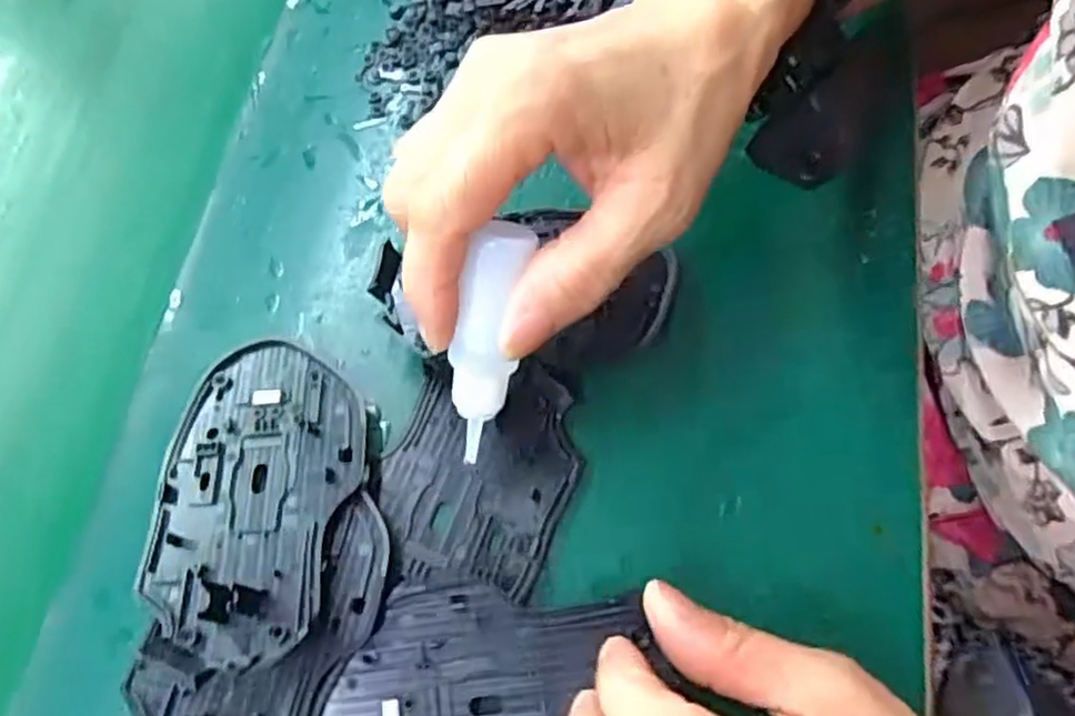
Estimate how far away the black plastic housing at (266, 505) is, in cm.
26.9
